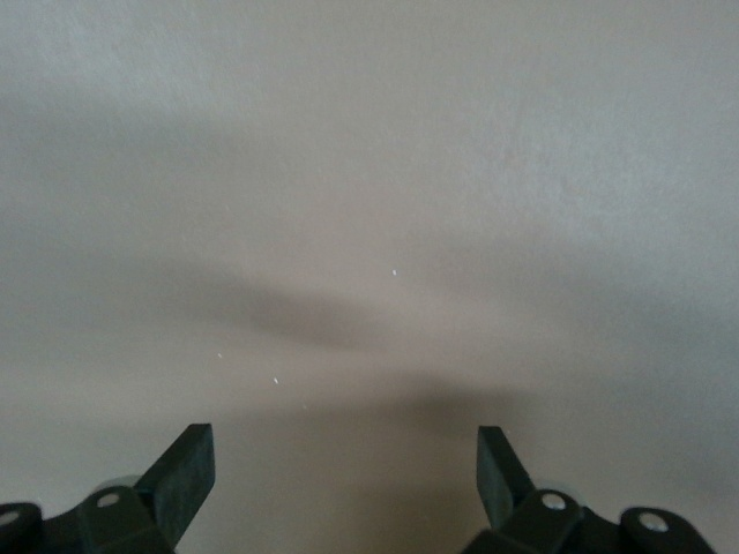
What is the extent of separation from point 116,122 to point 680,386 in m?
0.355

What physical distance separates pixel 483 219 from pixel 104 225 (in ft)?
0.671

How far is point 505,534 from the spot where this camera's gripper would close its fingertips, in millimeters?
82

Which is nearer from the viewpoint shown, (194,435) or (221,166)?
(194,435)

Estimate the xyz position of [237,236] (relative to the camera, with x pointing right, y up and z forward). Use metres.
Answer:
(-0.074, 0.025, 0.242)

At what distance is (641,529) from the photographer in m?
0.095

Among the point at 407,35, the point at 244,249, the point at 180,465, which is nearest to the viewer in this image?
the point at 180,465

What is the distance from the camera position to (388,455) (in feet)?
0.924

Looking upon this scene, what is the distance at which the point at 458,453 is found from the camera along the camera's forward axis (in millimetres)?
282

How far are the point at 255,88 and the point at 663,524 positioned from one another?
0.231 meters

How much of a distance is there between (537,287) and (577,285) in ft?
0.077

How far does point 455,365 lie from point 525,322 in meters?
0.048

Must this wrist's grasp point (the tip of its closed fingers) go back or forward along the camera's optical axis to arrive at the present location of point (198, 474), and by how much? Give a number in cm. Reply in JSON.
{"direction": "back", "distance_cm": 2.4}

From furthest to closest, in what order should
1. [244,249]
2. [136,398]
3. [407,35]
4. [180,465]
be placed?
1. [136,398]
2. [244,249]
3. [407,35]
4. [180,465]

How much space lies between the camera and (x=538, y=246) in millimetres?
248

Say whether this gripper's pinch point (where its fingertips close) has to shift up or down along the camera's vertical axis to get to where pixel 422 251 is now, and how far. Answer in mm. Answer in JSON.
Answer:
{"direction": "up", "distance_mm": 79}

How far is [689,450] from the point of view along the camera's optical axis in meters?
0.286

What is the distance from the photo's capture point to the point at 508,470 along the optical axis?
0.122m

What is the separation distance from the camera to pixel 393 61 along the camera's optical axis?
0.727 ft

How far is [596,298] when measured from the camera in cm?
25.7

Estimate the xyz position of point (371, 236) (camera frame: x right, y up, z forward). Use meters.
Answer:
(-0.001, 0.025, 0.244)

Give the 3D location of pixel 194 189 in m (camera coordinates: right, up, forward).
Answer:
(-0.094, 0.049, 0.236)

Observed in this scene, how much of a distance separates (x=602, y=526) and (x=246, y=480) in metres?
0.236

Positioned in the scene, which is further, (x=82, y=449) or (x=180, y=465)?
(x=82, y=449)

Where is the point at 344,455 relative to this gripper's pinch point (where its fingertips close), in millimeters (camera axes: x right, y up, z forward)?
(-8, -47, 117)

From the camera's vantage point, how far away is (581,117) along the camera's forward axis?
0.756 feet
